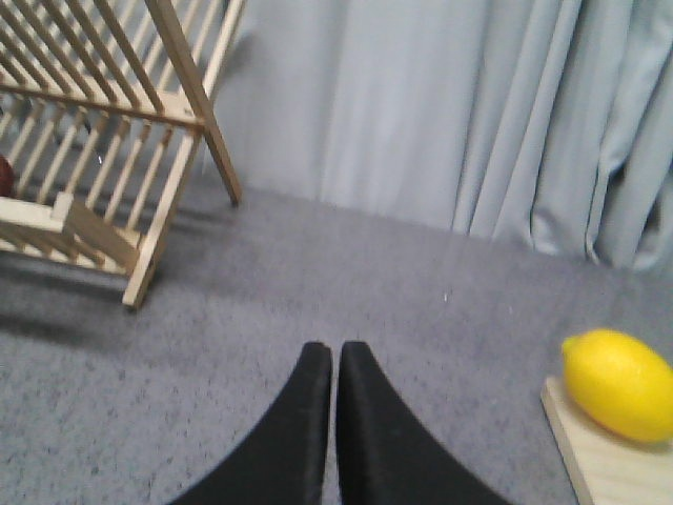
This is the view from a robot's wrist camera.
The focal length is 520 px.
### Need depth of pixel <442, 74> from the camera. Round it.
67 centimetres

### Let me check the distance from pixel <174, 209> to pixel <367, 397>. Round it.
43 centimetres

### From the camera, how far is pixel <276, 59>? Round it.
69 centimetres

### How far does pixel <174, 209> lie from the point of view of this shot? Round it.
49 centimetres

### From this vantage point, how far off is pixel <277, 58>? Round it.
69 centimetres

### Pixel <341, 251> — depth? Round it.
63 centimetres

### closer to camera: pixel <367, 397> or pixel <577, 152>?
pixel <367, 397>

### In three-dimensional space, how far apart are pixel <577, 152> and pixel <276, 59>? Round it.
41 centimetres

